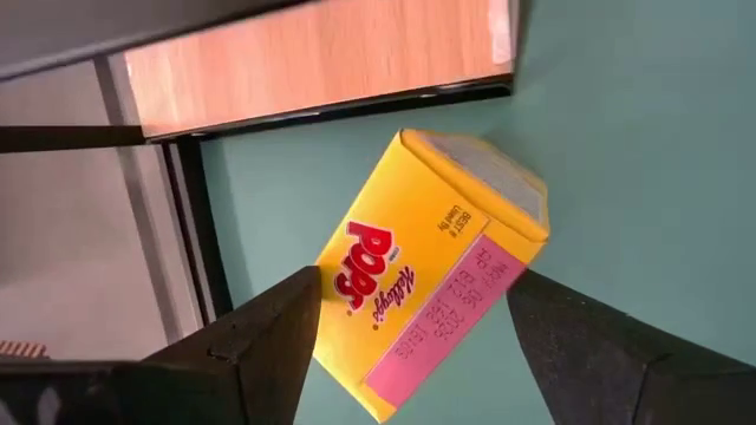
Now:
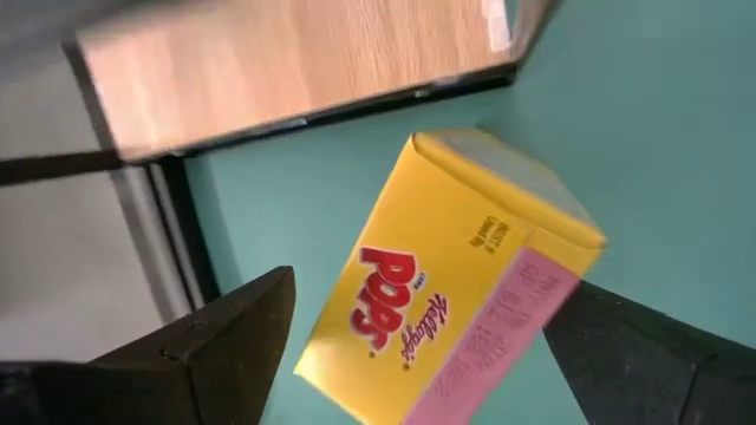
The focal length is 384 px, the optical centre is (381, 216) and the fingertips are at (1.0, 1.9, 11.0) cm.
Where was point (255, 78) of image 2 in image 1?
[276, 71]
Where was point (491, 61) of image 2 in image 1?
[492, 71]
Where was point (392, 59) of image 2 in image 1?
[403, 63]
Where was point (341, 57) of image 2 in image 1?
[357, 57]
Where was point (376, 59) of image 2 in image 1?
[388, 62]
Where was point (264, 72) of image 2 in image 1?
[284, 65]
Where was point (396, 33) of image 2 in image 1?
[408, 40]
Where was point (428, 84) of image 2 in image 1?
[433, 88]
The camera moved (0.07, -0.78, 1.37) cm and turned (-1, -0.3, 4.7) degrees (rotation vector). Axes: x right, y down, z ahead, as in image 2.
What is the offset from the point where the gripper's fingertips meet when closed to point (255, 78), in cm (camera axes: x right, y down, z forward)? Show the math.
Match in image 1: (276, 71)
Lens distortion: small
Corrected for the turn = (276, 71) rotated by (1, 0.3, -4.7) degrees = (266, 73)
Parallax in x = 266 - 255 = 11 px
Pixels from centre = 266 - 381 = -115 px
Depth = (focal length × move right - pixels from centre × move ahead) / parallax = (384 × 0.07 - (-115) × 1.37) / 11 = (26.88 - (-157.55)) / 11 = 184.43 / 11 = 16.8 cm
Right of the camera = (x - centre x) × depth / focal length = (255 - 381) × 16.8 / 384 = -5.5 cm
Down from the camera = (y - centre y) × depth / focal length = (78 - 216) × 16.8 / 384 = -6.0 cm
From the fingertips = (right, down, depth) - fingertips = (-5.5, -6.0, 16.8) - (1.0, 1.9, 11.0) = (-6.5, -7.9, 5.8) cm
Between the fingers? no
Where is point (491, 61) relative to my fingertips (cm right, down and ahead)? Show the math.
Match in image 1: (492, 71)
Lens distortion: small
Corrected for the turn = (492, 71) rotated by (1, 0.3, -4.7) degrees = (482, 54)
Parallax in x = 482 - 491 = -9 px, too small to triangulate
Estimated depth ≈ 14.3 cm
Right of the camera = (x - centre x) × depth / focal length = (491 - 381) × 14.3 / 384 = 4.1 cm
Down from the camera = (y - centre y) × depth / focal length = (61 - 216) × 14.3 / 384 = -5.8 cm
From the fingertips = (right, down, depth) - fingertips = (4.1, -5.8, 14.3) - (1.0, 1.9, 11.0) = (3.1, -7.7, 3.3) cm
Between the fingers? no
